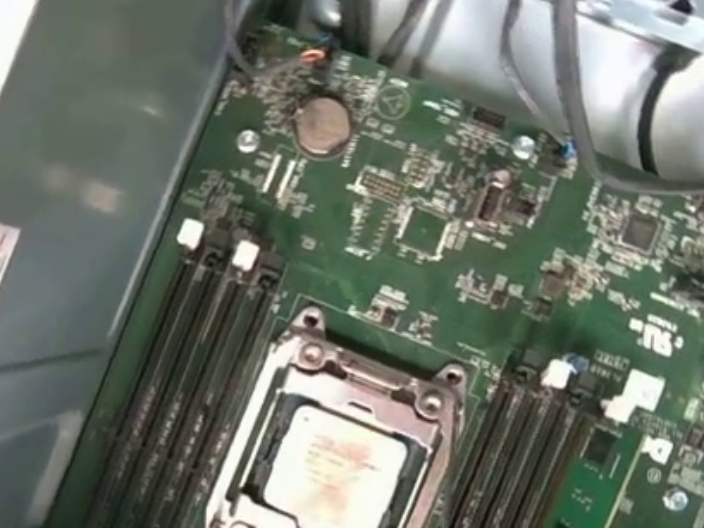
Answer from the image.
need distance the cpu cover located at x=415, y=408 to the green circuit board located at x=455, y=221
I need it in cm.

7.0 centimeters.

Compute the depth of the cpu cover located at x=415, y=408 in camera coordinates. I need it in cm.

24.3 centimeters.

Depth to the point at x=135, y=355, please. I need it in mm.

246 millimeters.

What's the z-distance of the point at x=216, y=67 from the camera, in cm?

24.7 centimeters.

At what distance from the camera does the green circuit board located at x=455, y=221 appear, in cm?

25.5 centimeters.

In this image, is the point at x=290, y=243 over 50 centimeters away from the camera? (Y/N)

N.

